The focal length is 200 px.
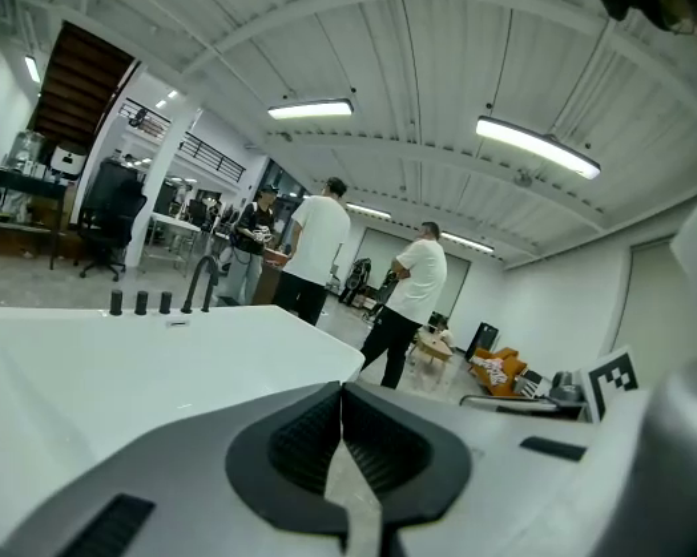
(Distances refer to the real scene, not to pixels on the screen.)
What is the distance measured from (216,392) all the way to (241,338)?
0.368 m

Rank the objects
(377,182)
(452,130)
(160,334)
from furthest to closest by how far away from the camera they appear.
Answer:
(377,182) > (452,130) > (160,334)

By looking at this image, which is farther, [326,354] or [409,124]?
[409,124]

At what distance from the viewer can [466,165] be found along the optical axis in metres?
2.160

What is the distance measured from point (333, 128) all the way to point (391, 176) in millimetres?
1384

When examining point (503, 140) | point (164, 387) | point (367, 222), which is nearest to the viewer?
point (164, 387)

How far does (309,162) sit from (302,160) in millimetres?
157

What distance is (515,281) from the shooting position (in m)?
4.447

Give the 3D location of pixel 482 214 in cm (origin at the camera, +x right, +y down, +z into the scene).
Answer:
(259.5, -124.7, 345.1)

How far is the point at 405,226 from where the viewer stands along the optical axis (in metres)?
5.229

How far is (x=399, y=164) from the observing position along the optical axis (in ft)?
9.922

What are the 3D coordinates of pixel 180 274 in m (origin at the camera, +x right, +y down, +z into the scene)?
(-2.656, -0.079, 2.607)

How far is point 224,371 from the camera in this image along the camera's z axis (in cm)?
55.2

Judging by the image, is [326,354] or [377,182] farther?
[377,182]

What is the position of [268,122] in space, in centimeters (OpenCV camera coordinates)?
(-137.9, -275.4, 288.3)

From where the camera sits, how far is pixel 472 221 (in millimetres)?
3837

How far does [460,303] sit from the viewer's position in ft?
16.918

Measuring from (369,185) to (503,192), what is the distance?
2682 mm

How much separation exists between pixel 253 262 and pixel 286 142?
9.069 feet

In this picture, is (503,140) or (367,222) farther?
(367,222)

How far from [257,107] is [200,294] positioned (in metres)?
3.019

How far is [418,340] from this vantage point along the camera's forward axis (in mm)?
3139

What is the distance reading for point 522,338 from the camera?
3.349 m
